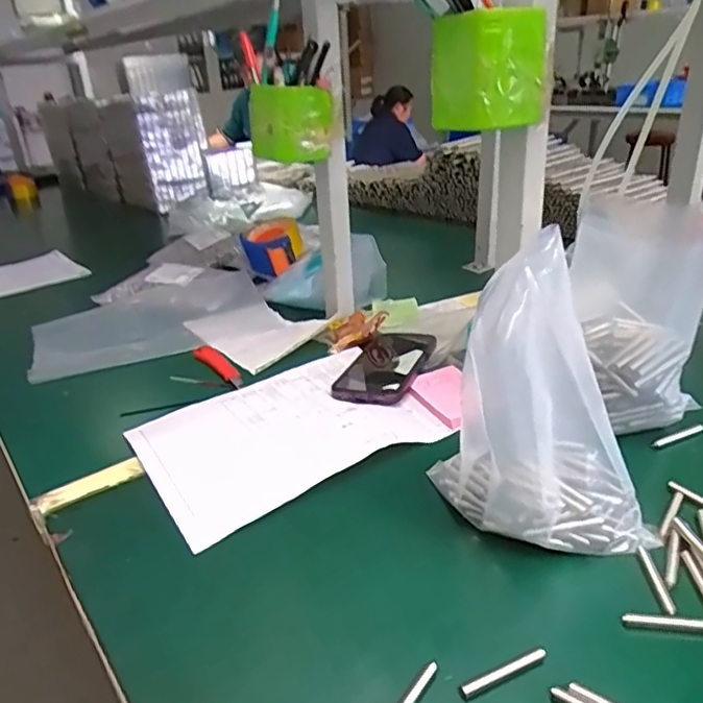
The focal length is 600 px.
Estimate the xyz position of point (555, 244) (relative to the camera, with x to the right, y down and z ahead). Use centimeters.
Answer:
(15.6, -8.2, 46.0)

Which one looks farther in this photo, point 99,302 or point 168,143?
point 168,143

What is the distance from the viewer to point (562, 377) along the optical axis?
424 millimetres

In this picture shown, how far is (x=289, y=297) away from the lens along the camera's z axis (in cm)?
87.1

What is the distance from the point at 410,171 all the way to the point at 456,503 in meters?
1.346

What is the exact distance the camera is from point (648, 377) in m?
0.531

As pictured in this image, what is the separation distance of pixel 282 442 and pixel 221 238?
2.446 feet

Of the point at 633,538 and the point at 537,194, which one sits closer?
the point at 633,538

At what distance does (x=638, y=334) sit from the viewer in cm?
54.4

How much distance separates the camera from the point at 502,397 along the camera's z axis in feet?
1.400

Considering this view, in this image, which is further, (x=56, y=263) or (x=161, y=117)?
(x=161, y=117)

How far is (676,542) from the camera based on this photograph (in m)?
0.444

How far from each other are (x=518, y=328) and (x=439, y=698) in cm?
23.0

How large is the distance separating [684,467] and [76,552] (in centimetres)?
78.4

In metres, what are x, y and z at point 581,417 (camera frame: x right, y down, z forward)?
(0.168, 0.048, 0.440)

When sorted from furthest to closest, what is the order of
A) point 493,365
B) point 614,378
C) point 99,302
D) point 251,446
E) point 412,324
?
point 99,302 > point 412,324 > point 251,446 > point 614,378 > point 493,365

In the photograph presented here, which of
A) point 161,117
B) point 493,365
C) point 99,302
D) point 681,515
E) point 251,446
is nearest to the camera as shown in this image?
point 493,365

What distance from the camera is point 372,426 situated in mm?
593

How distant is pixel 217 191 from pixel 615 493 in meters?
1.672

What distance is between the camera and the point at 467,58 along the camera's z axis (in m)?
0.466

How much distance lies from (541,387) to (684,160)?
1.648 ft

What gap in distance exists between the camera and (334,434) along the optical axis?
587 millimetres

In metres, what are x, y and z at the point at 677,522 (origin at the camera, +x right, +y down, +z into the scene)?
(0.246, 0.129, 0.455)
